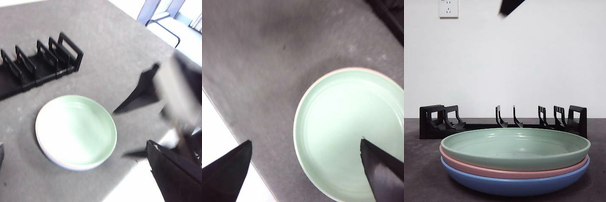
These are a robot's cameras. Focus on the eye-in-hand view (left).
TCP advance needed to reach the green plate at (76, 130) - 34.8 centimeters
